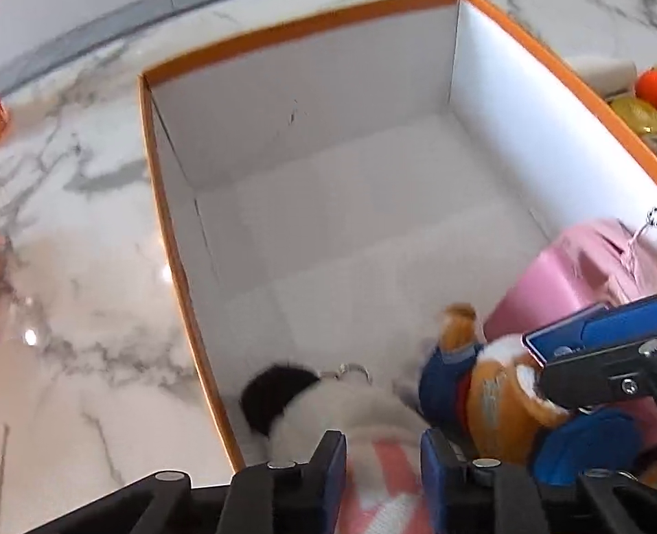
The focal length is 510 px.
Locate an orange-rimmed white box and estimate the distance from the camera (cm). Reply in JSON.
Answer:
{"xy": [316, 184], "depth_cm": 36.0}

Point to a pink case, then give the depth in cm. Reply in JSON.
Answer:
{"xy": [550, 288], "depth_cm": 21.9}

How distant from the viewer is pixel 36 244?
1.221ft

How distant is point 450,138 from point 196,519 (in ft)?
1.117

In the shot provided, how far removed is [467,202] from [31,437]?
1.089 ft

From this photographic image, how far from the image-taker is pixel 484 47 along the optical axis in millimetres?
304

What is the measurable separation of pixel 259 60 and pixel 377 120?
0.110 meters

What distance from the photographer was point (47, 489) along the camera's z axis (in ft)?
0.857

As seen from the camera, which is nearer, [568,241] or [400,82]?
[568,241]

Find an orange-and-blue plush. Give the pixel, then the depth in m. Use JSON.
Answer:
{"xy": [494, 398], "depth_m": 0.175}

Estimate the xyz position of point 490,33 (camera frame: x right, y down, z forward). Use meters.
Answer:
(0.098, -0.151, 0.291)

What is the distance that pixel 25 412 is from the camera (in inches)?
11.49

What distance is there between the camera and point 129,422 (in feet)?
0.924

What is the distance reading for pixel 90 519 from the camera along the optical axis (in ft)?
0.235

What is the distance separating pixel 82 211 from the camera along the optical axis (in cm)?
38.3

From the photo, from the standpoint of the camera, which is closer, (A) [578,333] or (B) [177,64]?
(A) [578,333]

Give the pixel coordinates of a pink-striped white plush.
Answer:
(377,480)

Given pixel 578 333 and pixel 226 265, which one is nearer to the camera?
pixel 578 333

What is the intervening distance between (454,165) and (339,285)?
12.7 centimetres

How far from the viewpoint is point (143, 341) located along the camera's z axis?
1.018 feet

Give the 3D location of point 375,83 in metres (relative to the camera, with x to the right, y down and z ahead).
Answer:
(0.030, -0.129, 0.344)
